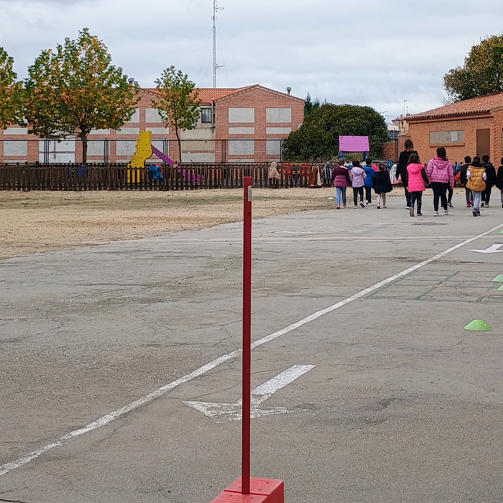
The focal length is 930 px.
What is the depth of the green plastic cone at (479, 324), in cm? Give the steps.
Endpoints: (464, 327), (491, 328)
Actual size ≈ 23.9 cm
Apparent size = √((491 − 464)² + (328 − 327)²) = 27 px
Depth = focal length × actual size / apparent size = 930 × 23.9 / 27 = 823.2 cm
